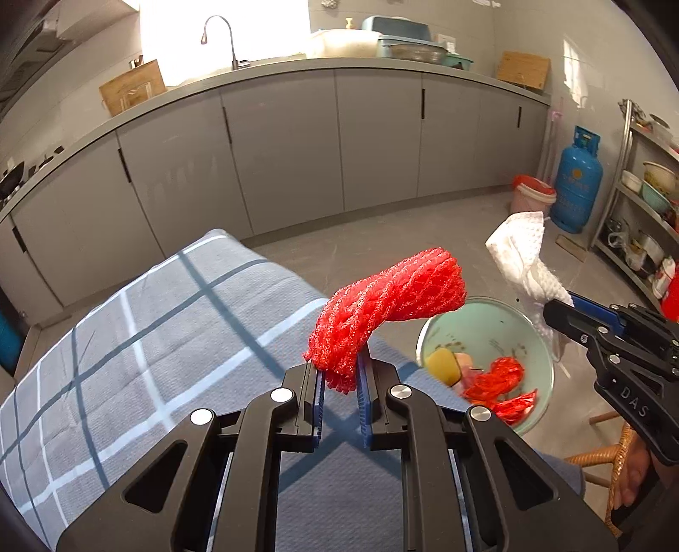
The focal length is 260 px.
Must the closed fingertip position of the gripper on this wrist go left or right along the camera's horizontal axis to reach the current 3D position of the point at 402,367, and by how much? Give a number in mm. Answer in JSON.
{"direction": "right", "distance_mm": 52}

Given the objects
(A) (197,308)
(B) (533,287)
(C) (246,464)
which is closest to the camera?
(C) (246,464)

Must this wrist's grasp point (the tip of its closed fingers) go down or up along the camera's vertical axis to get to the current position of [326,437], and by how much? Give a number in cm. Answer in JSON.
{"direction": "down", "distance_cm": 7.4}

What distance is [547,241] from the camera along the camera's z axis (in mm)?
1087

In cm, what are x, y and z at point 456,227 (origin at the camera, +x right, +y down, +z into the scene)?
(60.0, -25.6, 119.6)

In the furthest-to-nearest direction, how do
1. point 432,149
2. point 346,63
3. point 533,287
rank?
point 432,149
point 346,63
point 533,287

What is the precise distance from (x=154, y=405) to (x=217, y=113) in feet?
3.03

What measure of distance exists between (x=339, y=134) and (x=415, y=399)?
3.488 feet

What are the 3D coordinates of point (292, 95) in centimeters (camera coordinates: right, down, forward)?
(-16.0, -66.4, 77.4)

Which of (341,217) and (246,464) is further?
(341,217)

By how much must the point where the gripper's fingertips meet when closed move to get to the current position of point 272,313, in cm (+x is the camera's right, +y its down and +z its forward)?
(-6.0, -0.2, 11.1)

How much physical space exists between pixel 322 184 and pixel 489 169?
105.6 cm

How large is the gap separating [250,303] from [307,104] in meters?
0.88

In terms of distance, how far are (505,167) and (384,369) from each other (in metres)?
1.81

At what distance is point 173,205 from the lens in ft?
2.85

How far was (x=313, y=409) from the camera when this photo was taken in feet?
0.24

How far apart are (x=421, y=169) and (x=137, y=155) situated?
1.26 m

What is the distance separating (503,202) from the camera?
139.4 cm

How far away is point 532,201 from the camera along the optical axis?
1.02m

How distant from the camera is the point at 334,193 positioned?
1.11 m

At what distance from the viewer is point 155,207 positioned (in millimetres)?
836

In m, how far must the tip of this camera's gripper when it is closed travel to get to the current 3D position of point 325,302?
0.12

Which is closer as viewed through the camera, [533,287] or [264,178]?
[533,287]

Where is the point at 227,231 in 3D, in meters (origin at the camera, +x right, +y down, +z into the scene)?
(-0.463, -0.201, 1.042)

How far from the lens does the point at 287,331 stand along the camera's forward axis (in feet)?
0.74

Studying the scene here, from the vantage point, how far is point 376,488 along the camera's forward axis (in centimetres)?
12.7
